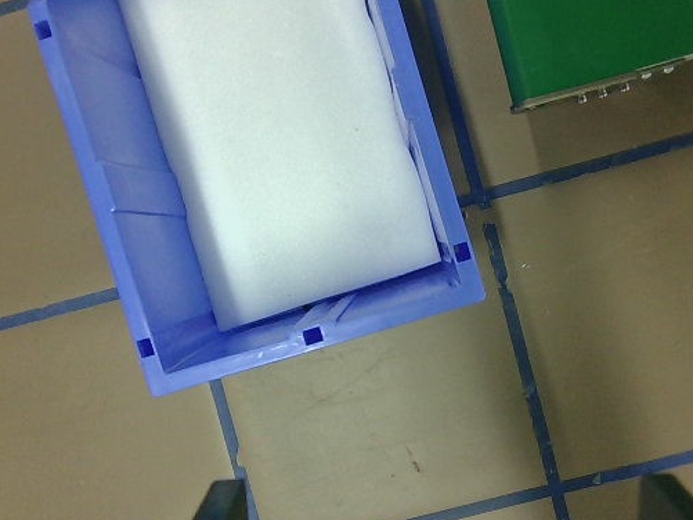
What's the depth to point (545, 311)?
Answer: ~481 millimetres
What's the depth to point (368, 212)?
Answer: ~459 millimetres
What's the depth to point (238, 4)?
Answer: ~463 millimetres
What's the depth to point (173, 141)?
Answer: ~470 millimetres
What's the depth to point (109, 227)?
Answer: ~373 millimetres
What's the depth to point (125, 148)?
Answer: ~414 millimetres
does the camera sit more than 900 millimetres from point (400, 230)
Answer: No
